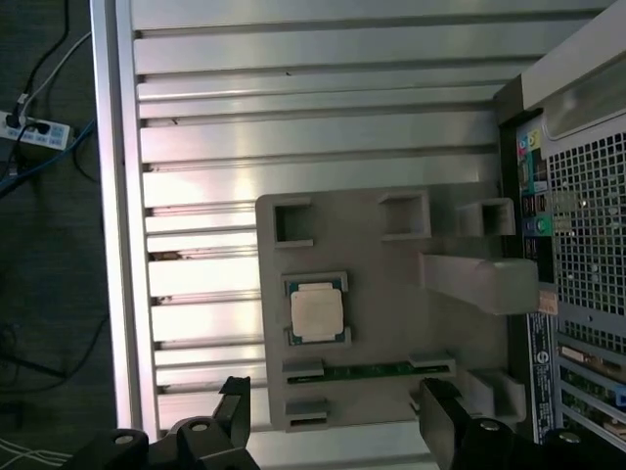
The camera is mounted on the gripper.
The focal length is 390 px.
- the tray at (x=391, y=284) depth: 13.5 inches
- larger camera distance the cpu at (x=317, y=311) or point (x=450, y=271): the cpu at (x=317, y=311)
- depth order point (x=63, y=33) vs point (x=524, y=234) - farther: point (x=63, y=33)
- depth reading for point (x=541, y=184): 11.9 inches
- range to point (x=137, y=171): 13.4 inches
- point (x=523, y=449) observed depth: 3.7 inches
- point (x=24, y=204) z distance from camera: 44.6 inches
